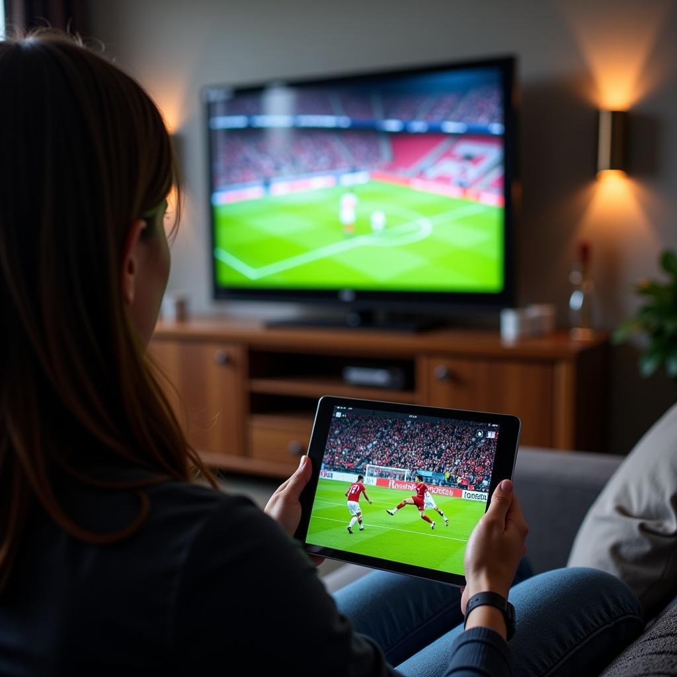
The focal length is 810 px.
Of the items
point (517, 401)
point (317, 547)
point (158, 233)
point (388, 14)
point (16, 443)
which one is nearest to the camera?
point (16, 443)

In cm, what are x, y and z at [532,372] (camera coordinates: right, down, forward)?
(69, 12, 289)

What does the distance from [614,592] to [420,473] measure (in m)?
0.32

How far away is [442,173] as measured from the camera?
3.27 metres

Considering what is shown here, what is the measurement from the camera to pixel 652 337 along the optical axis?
275 centimetres

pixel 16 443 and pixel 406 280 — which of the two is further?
pixel 406 280

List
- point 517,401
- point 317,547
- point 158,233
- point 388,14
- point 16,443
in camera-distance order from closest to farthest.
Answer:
1. point 16,443
2. point 158,233
3. point 317,547
4. point 517,401
5. point 388,14

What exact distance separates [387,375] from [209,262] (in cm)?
121

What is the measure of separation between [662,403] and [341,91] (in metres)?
1.83

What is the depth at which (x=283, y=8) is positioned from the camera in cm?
377

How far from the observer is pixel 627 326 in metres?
2.76

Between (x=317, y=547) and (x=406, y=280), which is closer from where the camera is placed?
(x=317, y=547)

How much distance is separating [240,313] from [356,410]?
308cm

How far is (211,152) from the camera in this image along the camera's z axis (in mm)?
3770

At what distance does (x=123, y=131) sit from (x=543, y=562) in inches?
54.4

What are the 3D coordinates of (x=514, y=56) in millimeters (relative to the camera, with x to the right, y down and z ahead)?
(658, -1052, 3023)

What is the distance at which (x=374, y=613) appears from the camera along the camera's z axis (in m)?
1.16

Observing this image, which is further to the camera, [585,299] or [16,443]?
[585,299]

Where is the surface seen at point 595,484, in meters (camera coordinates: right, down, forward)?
(0.54, 0.31, 1.71)

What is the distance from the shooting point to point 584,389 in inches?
116

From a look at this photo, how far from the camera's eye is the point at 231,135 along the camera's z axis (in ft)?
12.2

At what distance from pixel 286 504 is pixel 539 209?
2571 millimetres

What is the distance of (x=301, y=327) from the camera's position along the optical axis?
3.54 meters
